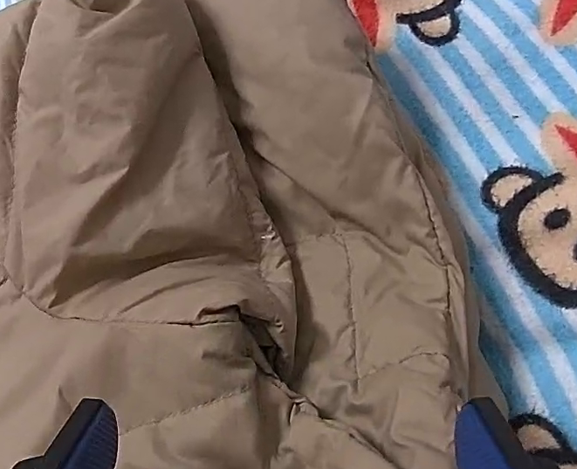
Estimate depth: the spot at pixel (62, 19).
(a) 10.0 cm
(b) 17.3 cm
b
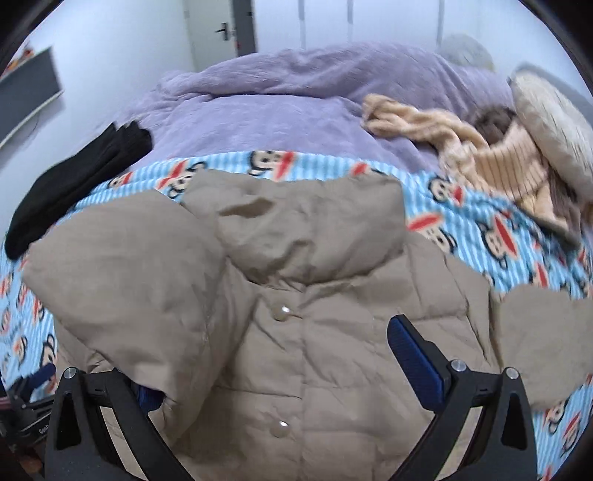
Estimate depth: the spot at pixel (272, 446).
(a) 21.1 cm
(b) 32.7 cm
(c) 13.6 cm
c
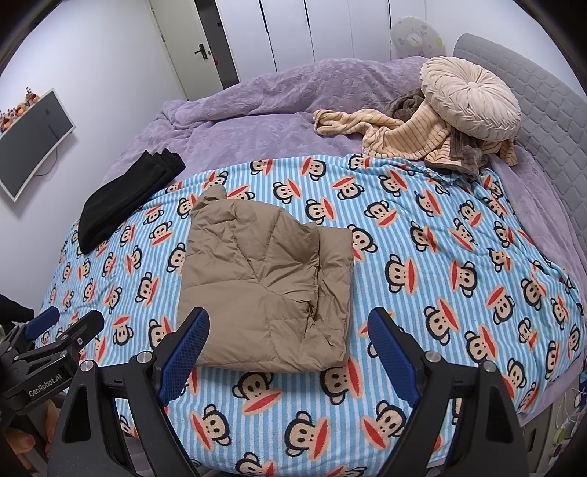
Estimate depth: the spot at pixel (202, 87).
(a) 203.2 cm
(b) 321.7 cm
a
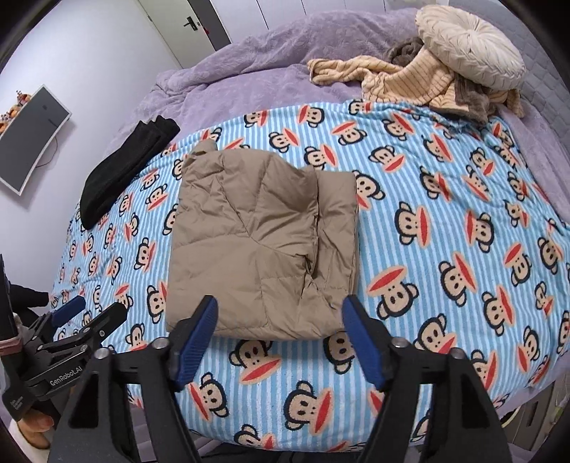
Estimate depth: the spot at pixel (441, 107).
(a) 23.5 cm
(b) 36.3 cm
b
